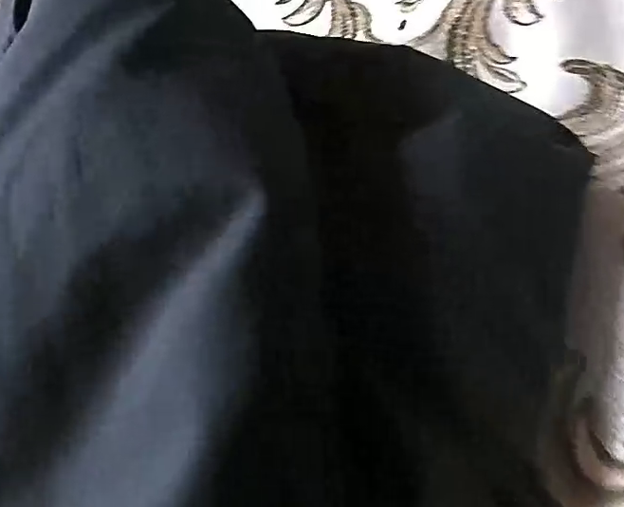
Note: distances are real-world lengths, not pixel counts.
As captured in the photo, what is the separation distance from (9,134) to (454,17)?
0.152 metres

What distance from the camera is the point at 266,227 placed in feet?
0.256

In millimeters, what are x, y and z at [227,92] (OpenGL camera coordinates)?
(-12, 25, -88)

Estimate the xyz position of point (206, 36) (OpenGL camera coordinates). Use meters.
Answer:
(-0.015, 0.037, -0.092)

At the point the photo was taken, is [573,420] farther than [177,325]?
Yes

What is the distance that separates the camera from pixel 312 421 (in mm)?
75

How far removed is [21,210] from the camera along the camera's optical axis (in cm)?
7.7

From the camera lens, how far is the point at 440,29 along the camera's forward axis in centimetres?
18.0

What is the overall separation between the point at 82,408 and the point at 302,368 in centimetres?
3.0

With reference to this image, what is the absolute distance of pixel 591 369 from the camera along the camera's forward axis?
0.109 m

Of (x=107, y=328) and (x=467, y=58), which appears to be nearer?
(x=107, y=328)

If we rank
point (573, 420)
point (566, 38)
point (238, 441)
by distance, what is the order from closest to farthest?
point (238, 441)
point (573, 420)
point (566, 38)

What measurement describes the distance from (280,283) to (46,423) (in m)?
0.037

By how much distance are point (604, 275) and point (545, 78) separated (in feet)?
0.212

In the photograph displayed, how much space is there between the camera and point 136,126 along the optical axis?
80 millimetres

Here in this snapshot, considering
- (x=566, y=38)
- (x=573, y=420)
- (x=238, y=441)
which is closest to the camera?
(x=238, y=441)

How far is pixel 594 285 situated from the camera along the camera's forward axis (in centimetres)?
11.8

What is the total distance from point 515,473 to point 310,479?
50 millimetres

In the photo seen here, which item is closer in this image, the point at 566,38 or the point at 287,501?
the point at 287,501

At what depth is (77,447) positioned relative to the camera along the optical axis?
2.75 inches

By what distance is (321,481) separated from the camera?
7.4 centimetres

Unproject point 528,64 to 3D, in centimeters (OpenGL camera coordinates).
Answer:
(6.7, 5.8, -16.0)
